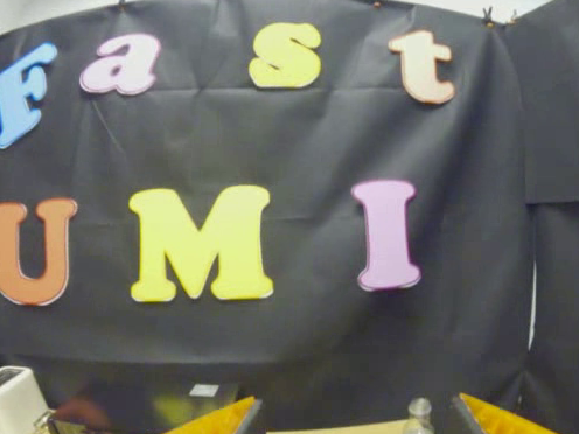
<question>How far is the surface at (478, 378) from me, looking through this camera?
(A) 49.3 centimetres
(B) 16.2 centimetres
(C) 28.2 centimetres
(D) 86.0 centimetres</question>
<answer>D</answer>
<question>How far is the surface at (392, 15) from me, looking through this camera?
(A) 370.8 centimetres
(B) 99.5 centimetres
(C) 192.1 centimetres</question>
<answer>B</answer>
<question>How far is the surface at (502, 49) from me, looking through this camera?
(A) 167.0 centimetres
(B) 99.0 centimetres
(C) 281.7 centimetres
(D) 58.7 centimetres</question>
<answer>B</answer>
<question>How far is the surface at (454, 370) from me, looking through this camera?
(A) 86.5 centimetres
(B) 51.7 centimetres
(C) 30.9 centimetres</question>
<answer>A</answer>
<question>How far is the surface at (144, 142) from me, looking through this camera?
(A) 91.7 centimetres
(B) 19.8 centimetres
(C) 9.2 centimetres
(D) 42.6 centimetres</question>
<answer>A</answer>
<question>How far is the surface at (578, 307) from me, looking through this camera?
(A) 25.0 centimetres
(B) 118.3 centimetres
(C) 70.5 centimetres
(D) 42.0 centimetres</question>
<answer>C</answer>
